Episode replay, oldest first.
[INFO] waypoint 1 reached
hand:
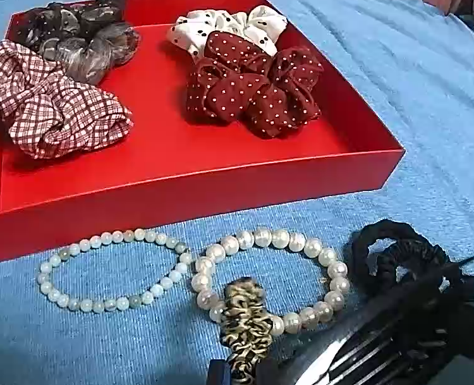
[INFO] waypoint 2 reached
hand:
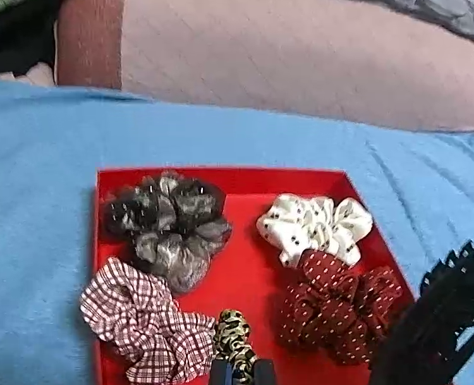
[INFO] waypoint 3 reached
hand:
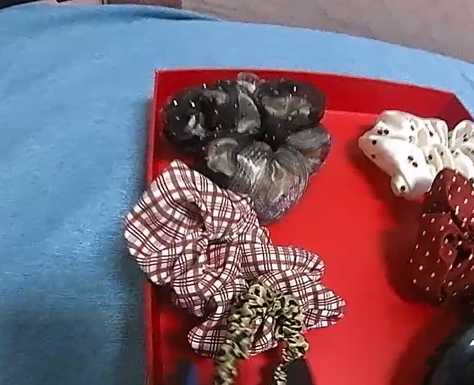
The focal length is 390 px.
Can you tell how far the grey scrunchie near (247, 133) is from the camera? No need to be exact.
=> The camera is 21 cm from the grey scrunchie near (247, 133).
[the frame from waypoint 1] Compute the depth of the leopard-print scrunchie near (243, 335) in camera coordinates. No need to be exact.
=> That's 12 cm.
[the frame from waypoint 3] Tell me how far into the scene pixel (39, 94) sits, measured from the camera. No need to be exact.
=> The depth is 29 cm.
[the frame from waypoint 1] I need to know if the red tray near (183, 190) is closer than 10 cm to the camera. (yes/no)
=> no
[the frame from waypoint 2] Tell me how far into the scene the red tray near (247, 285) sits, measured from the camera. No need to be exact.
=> 29 cm.
